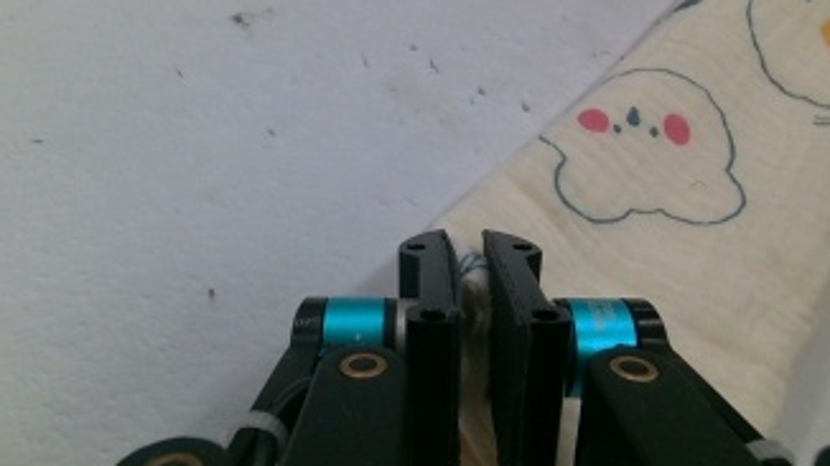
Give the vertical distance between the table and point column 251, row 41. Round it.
0 centimetres

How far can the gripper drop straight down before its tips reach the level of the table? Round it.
2 centimetres

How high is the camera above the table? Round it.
12 centimetres

